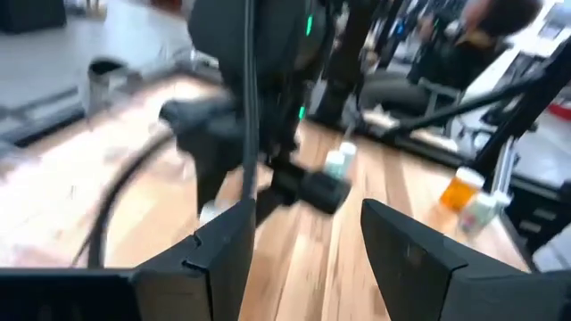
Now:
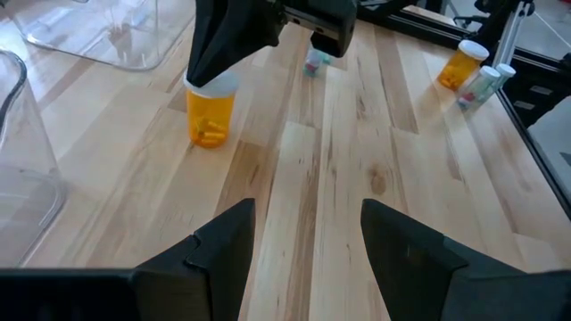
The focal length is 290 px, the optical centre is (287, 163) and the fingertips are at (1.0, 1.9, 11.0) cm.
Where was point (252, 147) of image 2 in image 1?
[265, 259]
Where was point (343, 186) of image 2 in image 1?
[347, 303]
